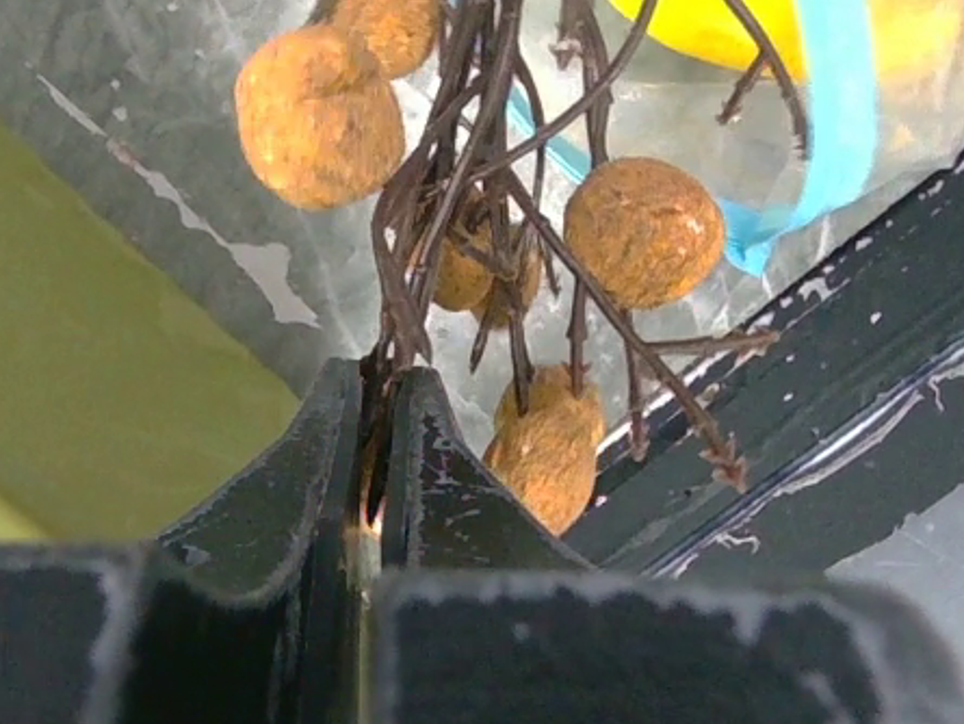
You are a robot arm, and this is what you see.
Could you tell me the width of the brown ball at (646, 228)? (in centimeters)
-> 2.0 cm
